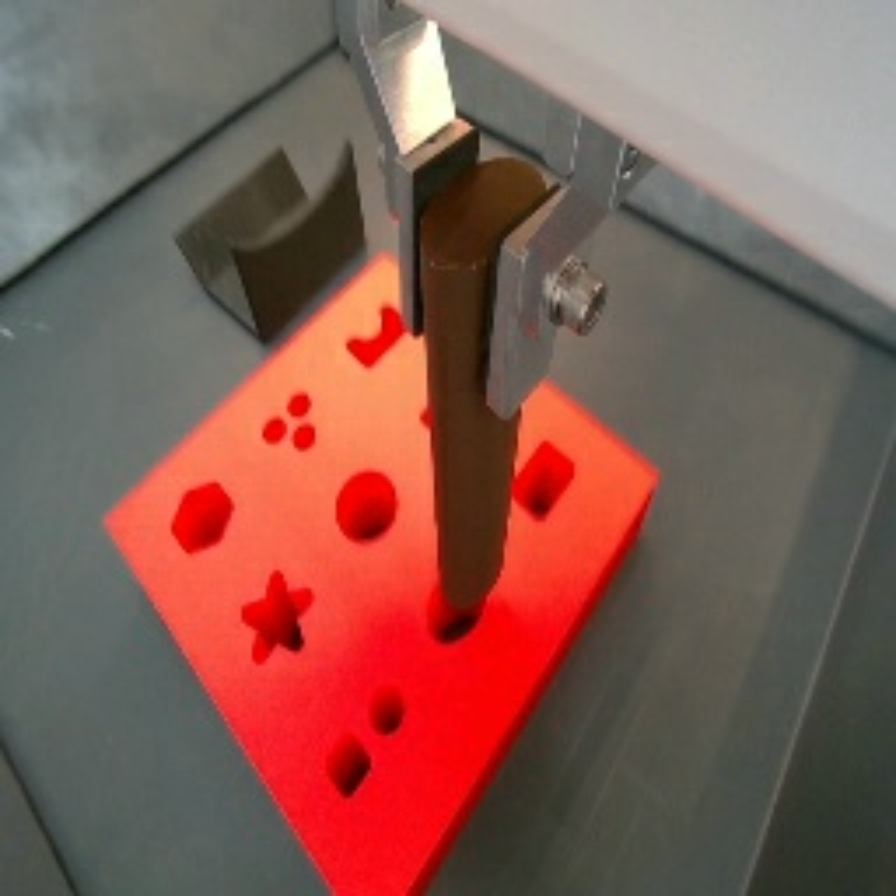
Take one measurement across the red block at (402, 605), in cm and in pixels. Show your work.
Real size ≈ 23.5 cm
Opposite edges: (189, 434), (530, 707)
Size in pixels = √((530 − 189)² + (707 − 434)²) = 437 px
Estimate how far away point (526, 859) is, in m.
0.274
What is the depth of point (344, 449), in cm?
32.9
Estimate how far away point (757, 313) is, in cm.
42.9
